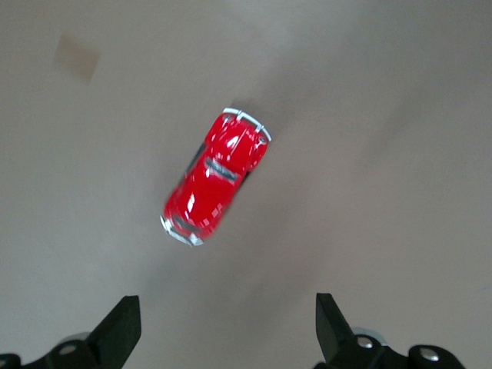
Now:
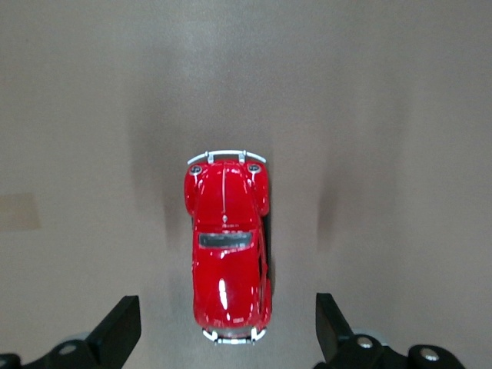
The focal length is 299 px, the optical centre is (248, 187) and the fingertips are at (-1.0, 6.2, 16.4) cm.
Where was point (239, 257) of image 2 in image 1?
[219, 185]
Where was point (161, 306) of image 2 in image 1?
[147, 180]
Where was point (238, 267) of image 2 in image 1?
[215, 190]
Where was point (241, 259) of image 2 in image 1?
[219, 187]
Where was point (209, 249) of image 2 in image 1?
[206, 169]
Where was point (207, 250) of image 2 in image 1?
[205, 170]
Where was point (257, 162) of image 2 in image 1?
[265, 137]
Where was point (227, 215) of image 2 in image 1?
[231, 157]
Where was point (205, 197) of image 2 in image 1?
[223, 139]
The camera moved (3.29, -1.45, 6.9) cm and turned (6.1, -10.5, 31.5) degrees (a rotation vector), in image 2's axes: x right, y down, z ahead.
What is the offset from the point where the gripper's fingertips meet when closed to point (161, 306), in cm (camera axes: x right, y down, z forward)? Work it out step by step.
In image 1: (147, 180)
Lens distortion: small
Without the rotation = (147, 180) rotated by (-6.1, 10.5, -31.5) degrees = (221, 248)
Disparity in x = 221 - 161 = 60 px
Pixels from centre = 221 - 248 = -27 px
Depth = (focal length * move right - pixels from centre * move ahead) / disparity = (299 * 3.29 - (-27) * 6.9) / 60 = (983.71 - (-186.3)) / 60 = 1170.01 / 60 = 19.5 cm
Right of the camera = (x - centre x) * depth / focal length = (161 - 248) * 19.5 / 299 = -5.7 cm
Down from the camera = (y - centre y) * depth / focal length = (306 - 187) * 19.5 / 299 = 7.8 cm
Offset = (right, down, depth) - fingertips = (-5.7, 7.8, 19.5) - (-1.0, 6.2, 16.4) = (-4.7, 1.6, 3.1) cm
Between the fingers? no
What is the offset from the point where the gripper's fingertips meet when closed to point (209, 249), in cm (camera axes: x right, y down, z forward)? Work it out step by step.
In image 1: (206, 169)
Lens distortion: small
Without the rotation = (206, 169) rotated by (-6.1, 10.5, -31.5) degrees = (264, 209)
Disparity in x = 264 - 209 = 55 px
Pixels from centre = 264 - 248 = 16 px
Depth = (focal length * move right - pixels from centre * move ahead) / disparity = (299 * 3.29 - 16 * 6.9) / 55 = (983.71 - 110.4) / 55 = 873.31 / 55 = 15.9 cm
Right of the camera = (x - centre x) * depth / focal length = (209 - 248) * 15.9 / 299 = -2.1 cm
Down from the camera = (y - centre y) * depth / focal length = (249 - 187) * 15.9 / 299 = 3.3 cm
Offset = (right, down, depth) - fingertips = (-2.1, 3.3, 15.9) - (-1.0, 6.2, 16.4) = (-1.1, -2.9, -0.5) cm
Between the fingers? no
